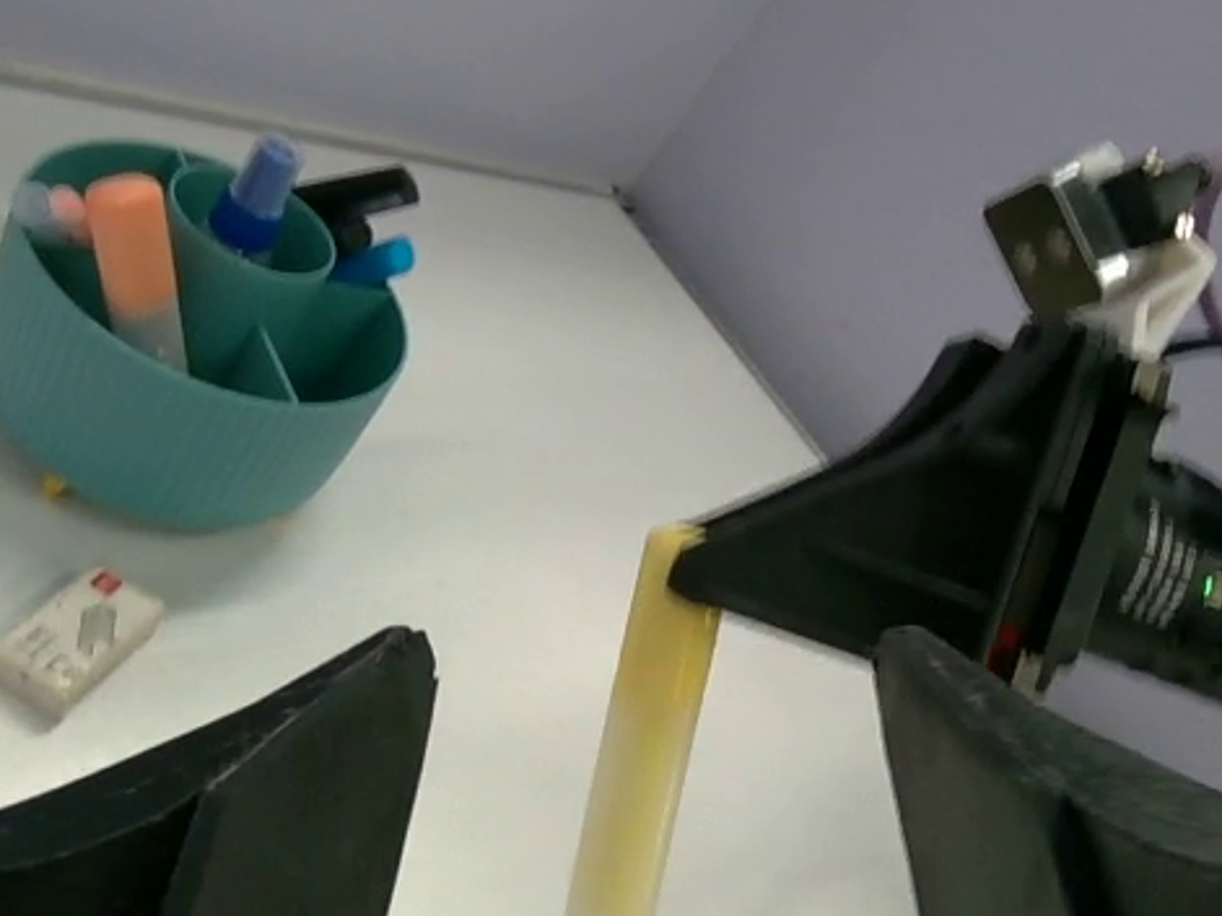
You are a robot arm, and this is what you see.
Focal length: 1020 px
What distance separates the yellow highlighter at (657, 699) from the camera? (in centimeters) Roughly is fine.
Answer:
Approximately 25 cm.
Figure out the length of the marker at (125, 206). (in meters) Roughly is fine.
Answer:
My estimate is 0.06 m.
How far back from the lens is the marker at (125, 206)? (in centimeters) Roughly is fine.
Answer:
I'd say 32 cm.
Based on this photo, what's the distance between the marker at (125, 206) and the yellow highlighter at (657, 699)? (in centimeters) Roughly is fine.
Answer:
About 23 cm apart.
